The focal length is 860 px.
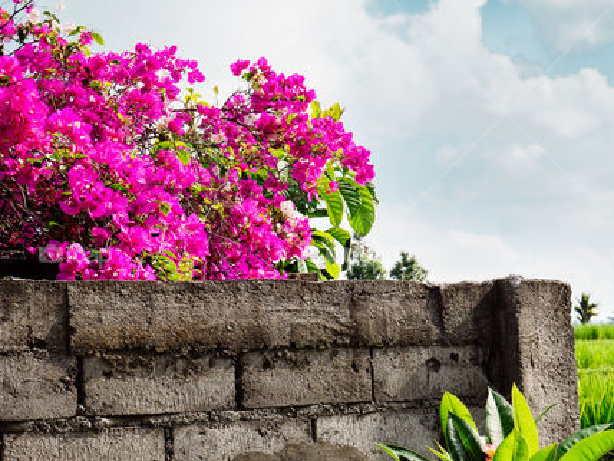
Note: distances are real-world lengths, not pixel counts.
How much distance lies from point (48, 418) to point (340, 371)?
73cm

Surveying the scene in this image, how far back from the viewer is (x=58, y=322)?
196 cm

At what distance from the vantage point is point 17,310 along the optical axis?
193 cm

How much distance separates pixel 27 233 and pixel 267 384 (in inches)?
45.4

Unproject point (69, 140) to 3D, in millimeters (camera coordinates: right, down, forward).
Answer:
(-742, -280, 2741)

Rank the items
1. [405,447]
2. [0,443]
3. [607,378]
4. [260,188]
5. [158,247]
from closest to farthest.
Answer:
1. [0,443]
2. [405,447]
3. [158,247]
4. [260,188]
5. [607,378]

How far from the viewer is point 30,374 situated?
6.30 ft

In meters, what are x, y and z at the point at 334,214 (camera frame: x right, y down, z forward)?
(0.12, -0.07, 3.79)

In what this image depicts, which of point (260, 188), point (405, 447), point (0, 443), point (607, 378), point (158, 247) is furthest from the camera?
point (607, 378)

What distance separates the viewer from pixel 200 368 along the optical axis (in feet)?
6.77

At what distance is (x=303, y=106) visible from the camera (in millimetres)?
3562

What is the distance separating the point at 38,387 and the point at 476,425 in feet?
3.78

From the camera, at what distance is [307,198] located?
12.2 ft

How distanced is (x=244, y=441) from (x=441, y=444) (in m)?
0.54

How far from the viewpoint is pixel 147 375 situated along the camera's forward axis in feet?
6.60

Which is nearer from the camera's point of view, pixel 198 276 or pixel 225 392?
pixel 225 392

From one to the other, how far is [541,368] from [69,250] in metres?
1.41

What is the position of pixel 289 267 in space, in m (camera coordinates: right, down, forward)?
(-0.07, 0.16, 3.61)

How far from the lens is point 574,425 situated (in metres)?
2.38

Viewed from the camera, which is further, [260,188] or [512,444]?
[260,188]

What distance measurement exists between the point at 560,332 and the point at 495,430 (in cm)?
45

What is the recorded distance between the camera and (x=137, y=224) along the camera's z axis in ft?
9.33

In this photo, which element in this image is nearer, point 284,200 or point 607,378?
point 284,200
